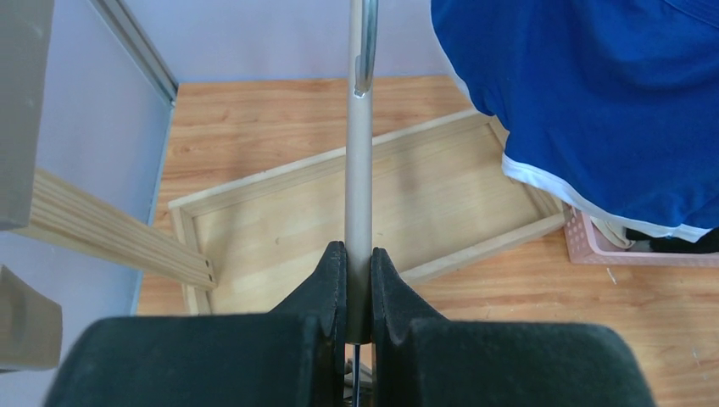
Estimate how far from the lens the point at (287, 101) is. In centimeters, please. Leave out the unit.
68.6
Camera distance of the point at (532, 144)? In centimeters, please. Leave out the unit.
34.2
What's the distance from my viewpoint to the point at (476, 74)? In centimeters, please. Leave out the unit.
35.6
